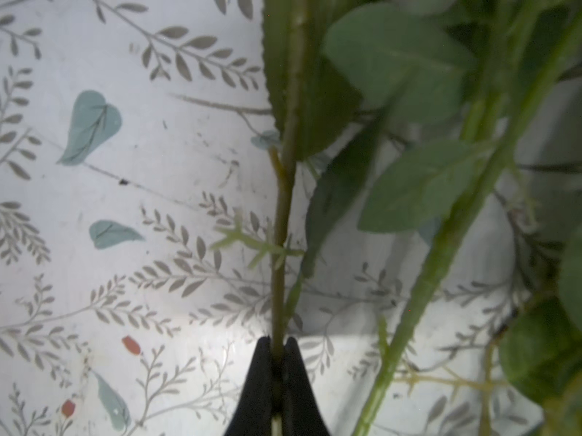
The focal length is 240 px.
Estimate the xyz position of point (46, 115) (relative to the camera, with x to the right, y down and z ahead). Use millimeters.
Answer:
(-94, -37, 88)

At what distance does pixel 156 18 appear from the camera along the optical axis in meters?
0.08

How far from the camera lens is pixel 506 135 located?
0.274ft

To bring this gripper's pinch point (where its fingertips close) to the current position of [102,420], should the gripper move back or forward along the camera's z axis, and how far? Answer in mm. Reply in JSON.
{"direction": "forward", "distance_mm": 21}

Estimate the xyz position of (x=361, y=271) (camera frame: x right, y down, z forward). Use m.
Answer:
(0.027, 0.020, 0.097)

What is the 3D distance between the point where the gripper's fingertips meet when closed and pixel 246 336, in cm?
1.6

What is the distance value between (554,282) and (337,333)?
8.2 cm

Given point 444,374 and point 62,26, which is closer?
point 62,26

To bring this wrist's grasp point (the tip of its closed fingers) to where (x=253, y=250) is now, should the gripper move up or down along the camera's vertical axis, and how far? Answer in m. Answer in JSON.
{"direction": "up", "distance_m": 0.036}

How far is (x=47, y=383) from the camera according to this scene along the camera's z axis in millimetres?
112

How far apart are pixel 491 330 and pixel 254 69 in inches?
5.06

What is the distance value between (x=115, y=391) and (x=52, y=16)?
0.15 m

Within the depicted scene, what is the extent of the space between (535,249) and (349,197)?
70mm

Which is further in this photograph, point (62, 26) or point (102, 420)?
point (102, 420)

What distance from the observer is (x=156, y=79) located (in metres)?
0.08

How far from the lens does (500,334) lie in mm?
101

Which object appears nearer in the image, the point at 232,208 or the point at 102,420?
the point at 232,208

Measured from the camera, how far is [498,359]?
0.10 metres

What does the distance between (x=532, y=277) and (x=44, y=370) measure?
0.695ft

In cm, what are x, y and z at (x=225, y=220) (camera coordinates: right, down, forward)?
(-2.6, 0.1, 9.4)

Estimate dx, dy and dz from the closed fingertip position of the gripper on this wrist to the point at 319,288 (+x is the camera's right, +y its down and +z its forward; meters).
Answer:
(0.017, -0.022, 0.004)

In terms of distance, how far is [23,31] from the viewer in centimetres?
8.2

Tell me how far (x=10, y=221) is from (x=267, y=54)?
0.12 meters

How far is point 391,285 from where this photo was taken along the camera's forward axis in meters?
0.10

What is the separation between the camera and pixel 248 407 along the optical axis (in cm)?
6.3
